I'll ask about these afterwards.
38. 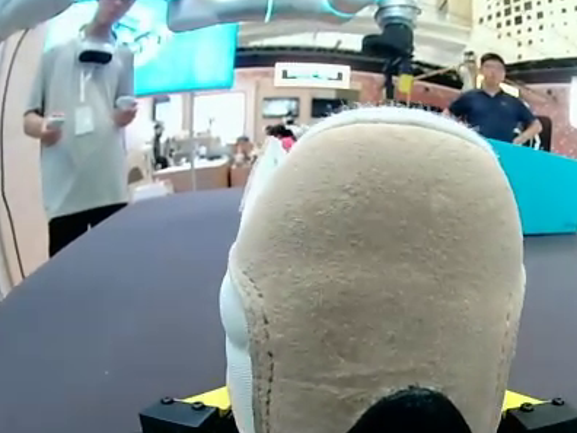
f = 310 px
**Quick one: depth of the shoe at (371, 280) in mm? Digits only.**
51

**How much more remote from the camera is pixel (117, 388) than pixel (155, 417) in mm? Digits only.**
76

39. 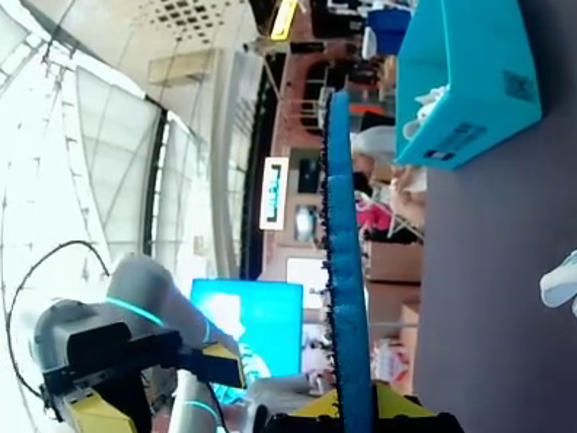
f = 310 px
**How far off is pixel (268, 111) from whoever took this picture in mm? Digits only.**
7376

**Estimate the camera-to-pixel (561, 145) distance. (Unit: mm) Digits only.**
253

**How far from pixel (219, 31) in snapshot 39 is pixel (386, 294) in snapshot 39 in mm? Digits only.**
5992

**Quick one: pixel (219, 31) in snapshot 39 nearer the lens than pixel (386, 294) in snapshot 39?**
no

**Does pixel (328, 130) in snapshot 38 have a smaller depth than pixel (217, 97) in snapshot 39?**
yes

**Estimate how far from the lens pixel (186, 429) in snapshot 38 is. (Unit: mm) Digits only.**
63

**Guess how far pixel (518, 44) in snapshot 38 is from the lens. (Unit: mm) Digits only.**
4650

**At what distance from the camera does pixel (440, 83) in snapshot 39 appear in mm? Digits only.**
664

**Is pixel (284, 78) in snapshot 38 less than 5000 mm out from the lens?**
no

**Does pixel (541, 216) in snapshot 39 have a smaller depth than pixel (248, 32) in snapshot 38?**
yes

